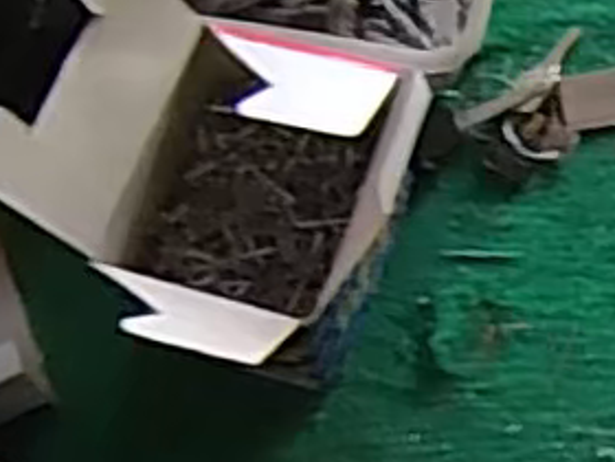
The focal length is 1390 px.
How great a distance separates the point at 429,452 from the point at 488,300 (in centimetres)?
7.2

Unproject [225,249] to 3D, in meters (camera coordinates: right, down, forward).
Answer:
(-0.035, 0.008, 0.608)

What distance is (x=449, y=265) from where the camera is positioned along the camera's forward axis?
2.043 feet

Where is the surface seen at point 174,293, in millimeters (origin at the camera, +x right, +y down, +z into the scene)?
(-49, 23, 529)

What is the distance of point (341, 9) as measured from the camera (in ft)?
2.12

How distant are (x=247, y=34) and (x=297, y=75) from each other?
0.130 feet

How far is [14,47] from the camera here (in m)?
0.64

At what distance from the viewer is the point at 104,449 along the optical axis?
2.042ft

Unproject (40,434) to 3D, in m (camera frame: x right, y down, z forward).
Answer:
(-0.114, 0.087, 0.627)

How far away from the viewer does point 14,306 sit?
0.64 metres

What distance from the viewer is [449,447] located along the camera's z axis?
1.928ft

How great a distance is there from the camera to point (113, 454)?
0.62 m

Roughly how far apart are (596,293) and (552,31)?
0.14m

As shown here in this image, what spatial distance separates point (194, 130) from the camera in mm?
615

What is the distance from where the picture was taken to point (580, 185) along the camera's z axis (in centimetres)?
62.9
